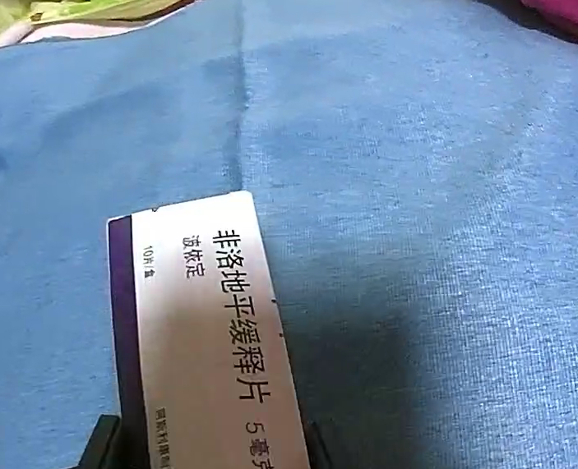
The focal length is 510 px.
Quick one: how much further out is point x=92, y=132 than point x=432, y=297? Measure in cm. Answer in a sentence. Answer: It's 20 cm farther away.
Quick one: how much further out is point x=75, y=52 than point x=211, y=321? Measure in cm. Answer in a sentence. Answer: It's 38 cm farther away.
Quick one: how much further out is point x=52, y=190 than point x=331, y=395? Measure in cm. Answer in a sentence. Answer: It's 18 cm farther away.
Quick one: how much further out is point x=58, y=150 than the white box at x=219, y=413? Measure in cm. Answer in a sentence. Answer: It's 27 cm farther away.
